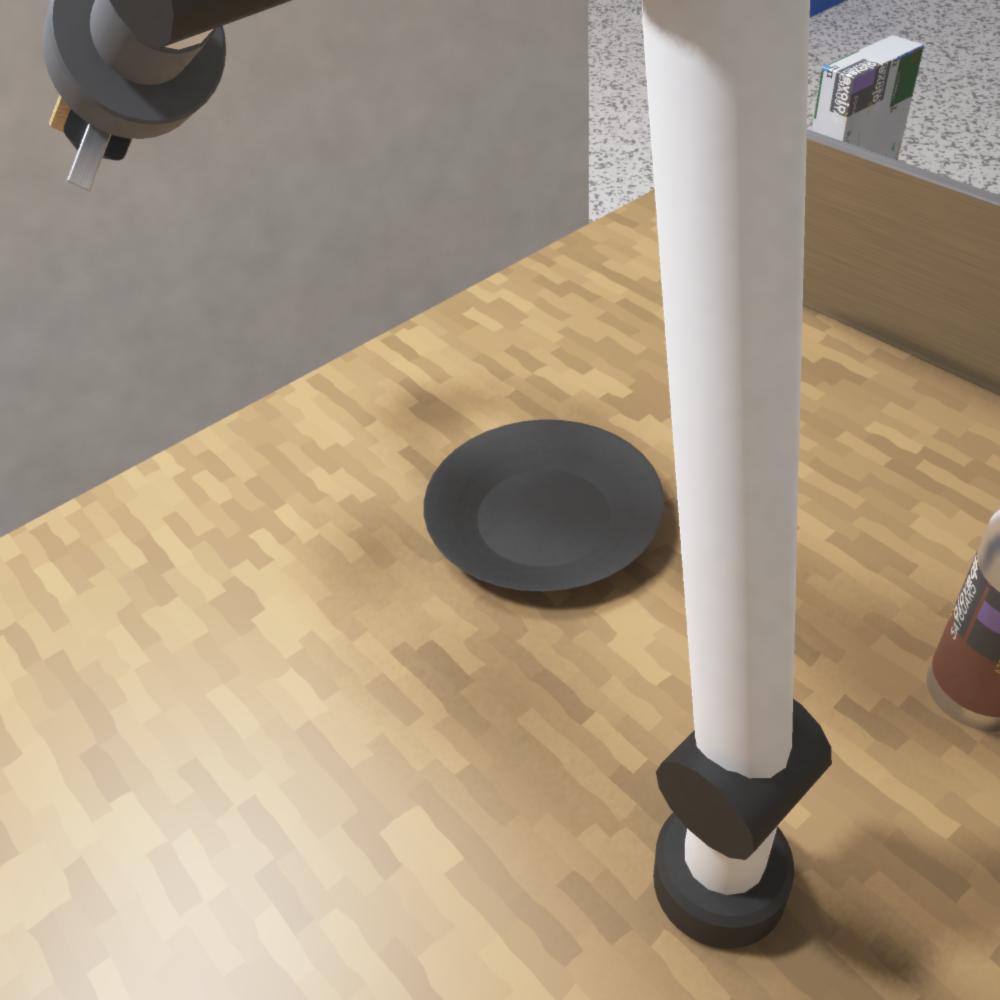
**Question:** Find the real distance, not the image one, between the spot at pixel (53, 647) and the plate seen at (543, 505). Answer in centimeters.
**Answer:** The spot at pixel (53, 647) and the plate seen at (543, 505) sit about 35.5 cm from each other.

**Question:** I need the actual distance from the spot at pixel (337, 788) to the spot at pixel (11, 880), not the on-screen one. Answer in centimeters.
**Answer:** Measured point to point, the spot at pixel (337, 788) and the spot at pixel (11, 880) are 18.7 cm apart.

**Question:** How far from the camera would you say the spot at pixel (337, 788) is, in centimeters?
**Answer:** Along the camera's viewing axis, the spot at pixel (337, 788) is 58.6 cm out.

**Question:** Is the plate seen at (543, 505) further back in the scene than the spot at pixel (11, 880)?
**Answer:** Yes

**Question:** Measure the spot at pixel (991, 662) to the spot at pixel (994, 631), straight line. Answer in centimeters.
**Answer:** The estimated distance from the spot at pixel (994, 631) to the spot at pixel (991, 662) is 2.4 cm.

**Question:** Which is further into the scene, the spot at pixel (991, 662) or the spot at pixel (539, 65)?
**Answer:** Comparing the spot at pixel (539, 65) and the spot at pixel (991, 662), the more distant object is the spot at pixel (539, 65).

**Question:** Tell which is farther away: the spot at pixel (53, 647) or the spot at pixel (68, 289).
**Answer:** From the camera's viewpoint, the farther of the spot at pixel (53, 647) and the spot at pixel (68, 289) is the spot at pixel (68, 289).

